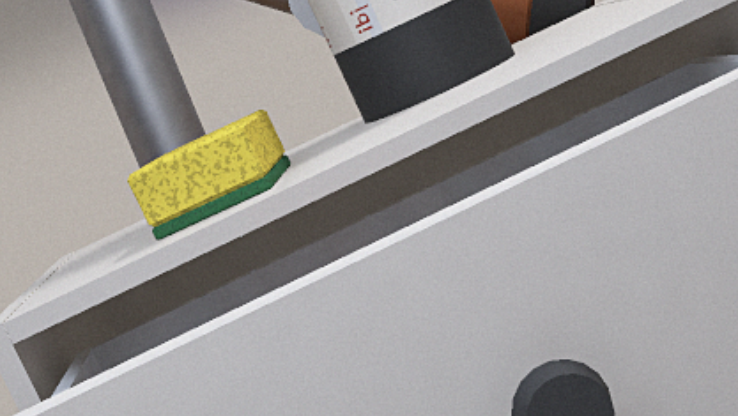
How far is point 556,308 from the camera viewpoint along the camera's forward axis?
0.38 meters

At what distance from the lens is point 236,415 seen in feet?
1.21

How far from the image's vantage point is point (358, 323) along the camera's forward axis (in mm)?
371

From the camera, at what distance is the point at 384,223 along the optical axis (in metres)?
0.61

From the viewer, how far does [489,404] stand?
37.7 centimetres

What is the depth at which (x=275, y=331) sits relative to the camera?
36.9cm

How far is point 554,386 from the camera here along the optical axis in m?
0.35

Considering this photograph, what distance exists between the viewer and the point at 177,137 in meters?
0.92

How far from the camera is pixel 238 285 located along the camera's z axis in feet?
2.00
